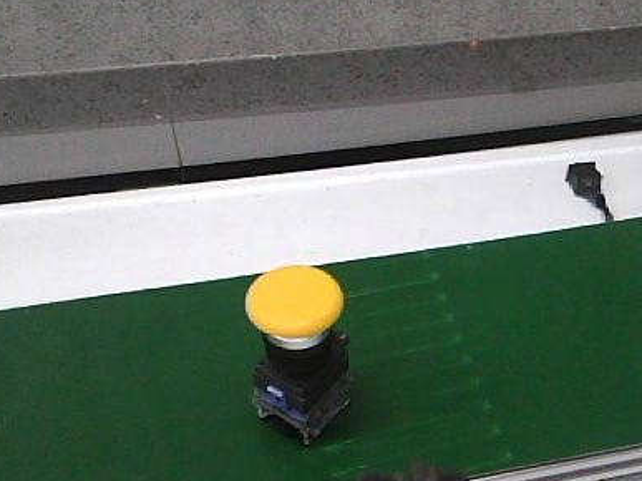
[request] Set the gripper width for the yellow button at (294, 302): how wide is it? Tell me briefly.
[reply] Side to side, the width of the yellow button at (294, 302) is about 3.7 cm.
